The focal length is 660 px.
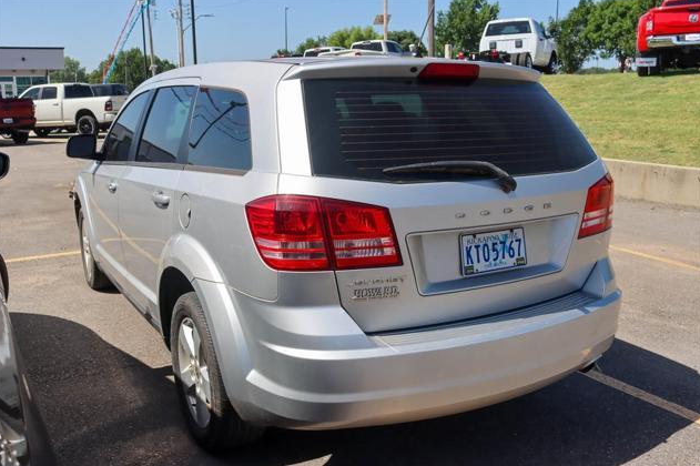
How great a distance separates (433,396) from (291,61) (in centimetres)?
155

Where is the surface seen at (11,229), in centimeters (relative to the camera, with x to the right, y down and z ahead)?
(-428, -5, 833)

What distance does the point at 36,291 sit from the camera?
5.64 meters

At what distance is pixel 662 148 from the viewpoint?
1150 cm

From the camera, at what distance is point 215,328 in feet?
8.89

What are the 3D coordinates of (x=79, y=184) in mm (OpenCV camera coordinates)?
(-2157, -385, 5252)

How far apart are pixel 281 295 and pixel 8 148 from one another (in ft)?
72.1

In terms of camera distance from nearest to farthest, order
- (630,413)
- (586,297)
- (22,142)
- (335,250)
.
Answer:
(335,250) < (586,297) < (630,413) < (22,142)

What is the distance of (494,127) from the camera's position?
293 cm

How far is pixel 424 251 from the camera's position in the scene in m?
2.54

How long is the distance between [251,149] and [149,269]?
1293 mm

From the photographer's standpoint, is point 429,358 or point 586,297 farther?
point 586,297

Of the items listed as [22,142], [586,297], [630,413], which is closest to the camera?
[586,297]

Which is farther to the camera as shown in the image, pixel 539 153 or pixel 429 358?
pixel 539 153

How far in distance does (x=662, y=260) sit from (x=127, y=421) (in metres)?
5.47

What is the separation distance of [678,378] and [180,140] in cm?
319

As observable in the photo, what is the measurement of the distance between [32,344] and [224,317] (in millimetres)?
2461

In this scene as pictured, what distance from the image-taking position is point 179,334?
3.21 metres

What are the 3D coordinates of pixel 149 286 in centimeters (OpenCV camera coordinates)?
(-113, 30, 370)

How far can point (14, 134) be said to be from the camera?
22606 mm

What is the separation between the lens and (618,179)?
34.1 ft

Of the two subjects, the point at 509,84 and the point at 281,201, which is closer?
the point at 281,201

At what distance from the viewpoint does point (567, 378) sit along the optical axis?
3946 millimetres
